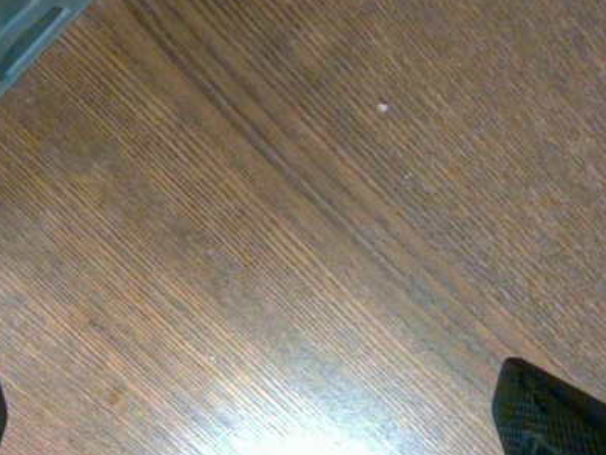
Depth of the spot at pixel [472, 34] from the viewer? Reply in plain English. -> From the lens, the spot at pixel [472, 34] is about 18.3cm away.
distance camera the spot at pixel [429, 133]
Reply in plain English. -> The spot at pixel [429, 133] has a depth from the camera of 18.9cm.
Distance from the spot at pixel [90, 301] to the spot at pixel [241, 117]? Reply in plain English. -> As the crow flies, the spot at pixel [241, 117] to the spot at pixel [90, 301] is 9.4cm.
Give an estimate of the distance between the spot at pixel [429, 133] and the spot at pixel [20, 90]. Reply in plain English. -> Taking depth into account, the spot at pixel [429, 133] and the spot at pixel [20, 90] are 15.2cm apart.
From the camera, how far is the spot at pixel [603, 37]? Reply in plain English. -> The picture puts the spot at pixel [603, 37] at a depth of 18.7cm.
